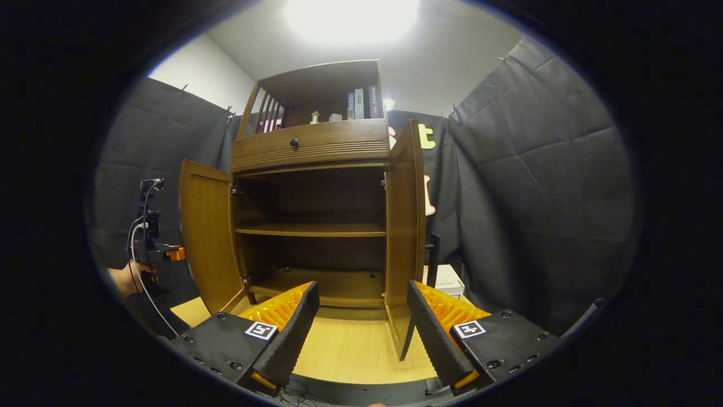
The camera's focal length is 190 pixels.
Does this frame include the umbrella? no
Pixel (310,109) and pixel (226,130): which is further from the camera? pixel (226,130)
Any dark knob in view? yes
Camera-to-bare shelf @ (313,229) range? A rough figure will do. ~55 centimeters
